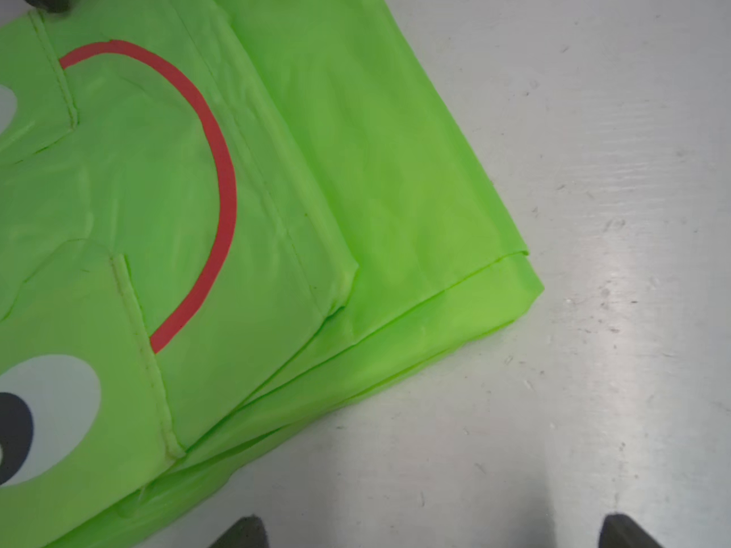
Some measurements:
range to pixel (363, 183): 14.4 centimetres
pixel (473, 430) compared to pixel (207, 248), nearer: Pixel (473, 430)
pixel (713, 122) distance from pixel (616, 486): 13.1 centimetres
line length pixel (686, 46) to pixel (207, 248): 20.2 centimetres
pixel (473, 430) to pixel (597, 82) dist: 13.8 centimetres
distance camera to pixel (686, 46): 14.7 centimetres
pixel (713, 122) distance from viewpoint: 13.7 centimetres
